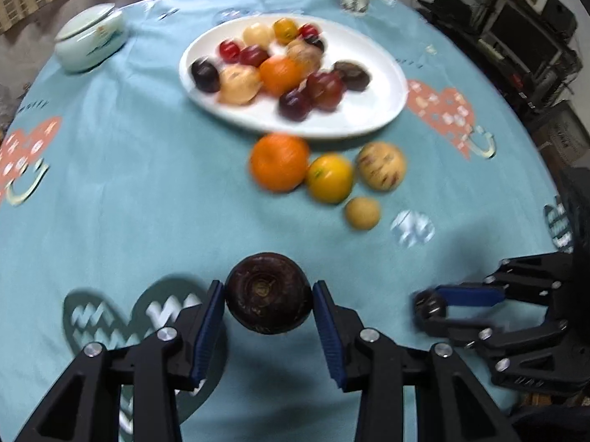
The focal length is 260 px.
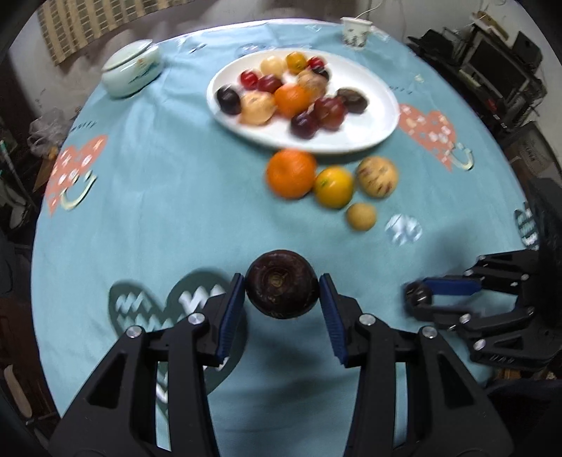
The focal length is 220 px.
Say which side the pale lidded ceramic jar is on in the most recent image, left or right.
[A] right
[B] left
[B]
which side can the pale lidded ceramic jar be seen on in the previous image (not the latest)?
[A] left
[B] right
[A]
